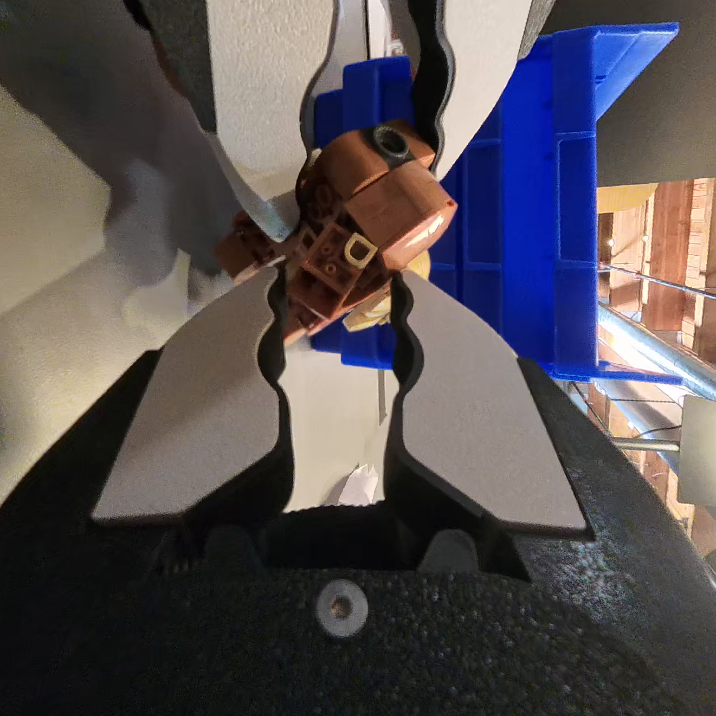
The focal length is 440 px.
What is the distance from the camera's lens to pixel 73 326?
117 millimetres

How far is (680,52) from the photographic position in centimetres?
54.6

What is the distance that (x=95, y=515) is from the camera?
0.212 ft

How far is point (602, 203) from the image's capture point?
0.61 meters

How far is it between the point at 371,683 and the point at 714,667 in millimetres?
40

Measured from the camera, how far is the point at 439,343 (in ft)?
0.32

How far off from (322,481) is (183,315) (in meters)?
0.22

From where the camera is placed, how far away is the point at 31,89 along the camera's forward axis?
98 millimetres

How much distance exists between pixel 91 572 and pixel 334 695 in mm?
34

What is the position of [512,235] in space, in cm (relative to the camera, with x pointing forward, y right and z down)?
(26.2, 9.4, -7.7)

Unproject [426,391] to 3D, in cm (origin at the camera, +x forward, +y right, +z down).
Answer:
(8.7, 1.3, 0.5)

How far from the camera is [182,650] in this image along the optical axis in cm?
5.0

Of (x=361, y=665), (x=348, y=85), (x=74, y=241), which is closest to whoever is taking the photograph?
(x=361, y=665)

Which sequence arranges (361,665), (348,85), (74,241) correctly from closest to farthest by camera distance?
1. (361,665)
2. (74,241)
3. (348,85)

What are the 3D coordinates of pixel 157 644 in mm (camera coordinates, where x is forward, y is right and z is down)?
(50, -21, 30)

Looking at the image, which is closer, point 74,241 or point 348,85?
point 74,241

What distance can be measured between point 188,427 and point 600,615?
65mm

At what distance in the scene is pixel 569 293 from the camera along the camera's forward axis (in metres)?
0.25

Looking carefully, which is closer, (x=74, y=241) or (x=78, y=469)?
(x=78, y=469)

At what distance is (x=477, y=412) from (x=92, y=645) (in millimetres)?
64

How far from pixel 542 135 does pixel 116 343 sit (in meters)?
0.26

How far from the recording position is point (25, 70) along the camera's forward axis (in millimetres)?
96
